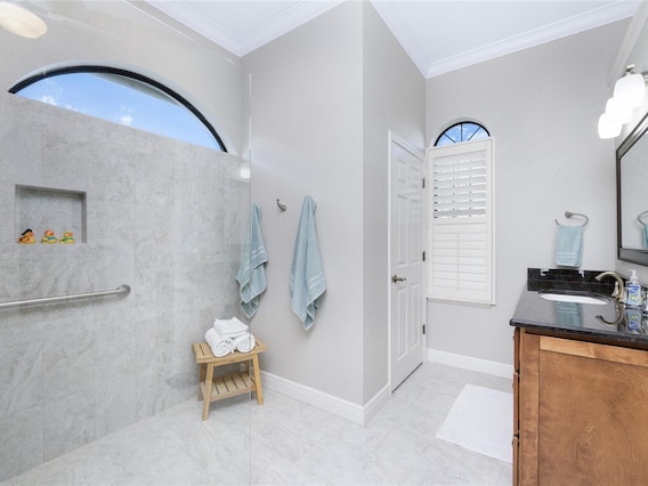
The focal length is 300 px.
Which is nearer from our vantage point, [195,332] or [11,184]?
[11,184]

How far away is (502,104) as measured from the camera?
2.67 m

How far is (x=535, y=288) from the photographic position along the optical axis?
230cm

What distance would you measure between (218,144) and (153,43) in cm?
77

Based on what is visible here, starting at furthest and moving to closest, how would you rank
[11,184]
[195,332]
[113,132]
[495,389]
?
[495,389] → [195,332] → [113,132] → [11,184]

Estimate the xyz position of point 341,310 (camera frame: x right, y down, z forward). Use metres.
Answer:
(0.13, 0.47, 2.12)

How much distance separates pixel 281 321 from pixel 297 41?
218 centimetres

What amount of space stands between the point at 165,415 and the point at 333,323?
1.12 m

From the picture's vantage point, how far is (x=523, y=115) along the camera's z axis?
101 inches

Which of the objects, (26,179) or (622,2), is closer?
(26,179)

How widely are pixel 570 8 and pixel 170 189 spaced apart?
3.16 m

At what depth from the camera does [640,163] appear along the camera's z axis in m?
1.67

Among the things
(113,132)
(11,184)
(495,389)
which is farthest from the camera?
(495,389)

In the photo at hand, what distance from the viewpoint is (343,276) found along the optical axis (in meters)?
2.11

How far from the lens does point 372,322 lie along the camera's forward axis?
2129 millimetres

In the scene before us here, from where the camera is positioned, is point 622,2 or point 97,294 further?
point 622,2

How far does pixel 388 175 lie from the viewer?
231 cm

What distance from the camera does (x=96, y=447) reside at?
5.23ft

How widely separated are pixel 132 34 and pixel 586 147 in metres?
3.29

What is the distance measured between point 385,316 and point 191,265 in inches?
55.8

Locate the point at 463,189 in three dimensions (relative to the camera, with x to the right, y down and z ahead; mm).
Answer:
(1327, -501, 2835)

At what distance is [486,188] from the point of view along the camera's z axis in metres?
2.72

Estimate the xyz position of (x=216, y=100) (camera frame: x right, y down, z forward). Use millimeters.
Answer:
(-908, -1205, 2623)
